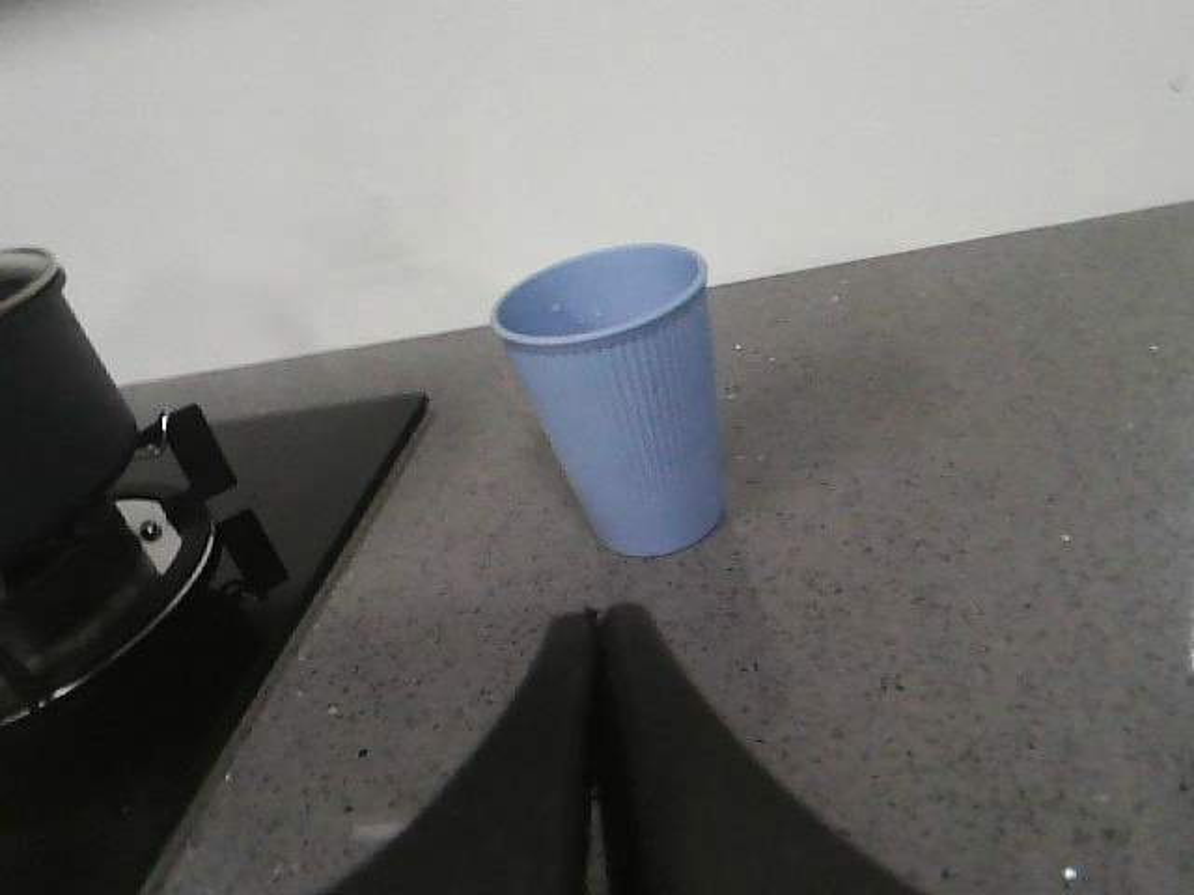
Query: How much jaw opening does the light blue ribbed cup at (607, 336) require?
Result: About 6.5 centimetres.
Query: Give an estimate of the overall length of the light blue ribbed cup at (607, 336).
Result: About 12.0 centimetres.
